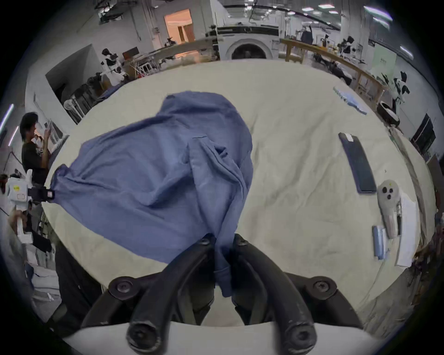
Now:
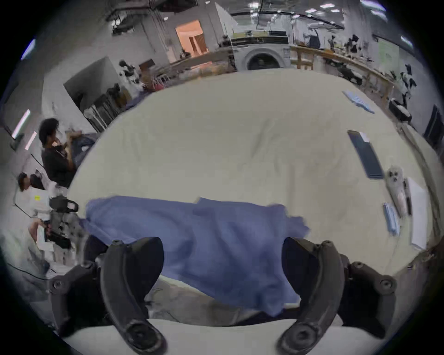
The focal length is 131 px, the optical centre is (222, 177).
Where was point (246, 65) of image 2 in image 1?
[231, 54]
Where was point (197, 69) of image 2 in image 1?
[180, 58]
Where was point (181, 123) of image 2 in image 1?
[145, 115]
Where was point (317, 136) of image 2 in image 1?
[303, 135]
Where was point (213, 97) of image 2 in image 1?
[186, 85]
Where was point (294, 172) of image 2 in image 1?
[269, 183]
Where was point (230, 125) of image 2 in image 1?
hidden
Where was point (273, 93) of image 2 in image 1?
[255, 83]
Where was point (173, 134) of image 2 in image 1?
hidden
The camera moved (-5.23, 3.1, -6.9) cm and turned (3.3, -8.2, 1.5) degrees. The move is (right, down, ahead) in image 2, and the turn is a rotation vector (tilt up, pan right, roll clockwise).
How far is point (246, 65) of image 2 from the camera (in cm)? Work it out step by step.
In image 1: (231, 54)
Lens distortion: too large to triangulate
Depth by eye ≈ 106.7 cm
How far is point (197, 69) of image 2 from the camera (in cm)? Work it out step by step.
In image 1: (180, 58)
Lens distortion: too large to triangulate
Depth by eye ≈ 155.9 cm
